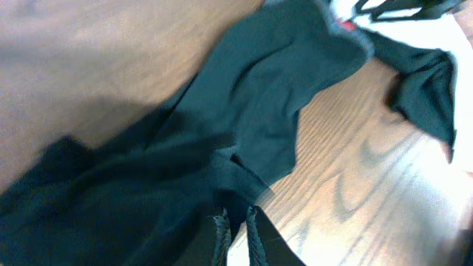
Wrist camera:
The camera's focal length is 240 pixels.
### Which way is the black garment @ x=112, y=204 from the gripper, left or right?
Left.

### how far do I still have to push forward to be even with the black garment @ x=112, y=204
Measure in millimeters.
Roughly 116 mm.

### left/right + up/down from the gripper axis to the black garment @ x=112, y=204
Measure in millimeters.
128 mm left, 101 mm down.

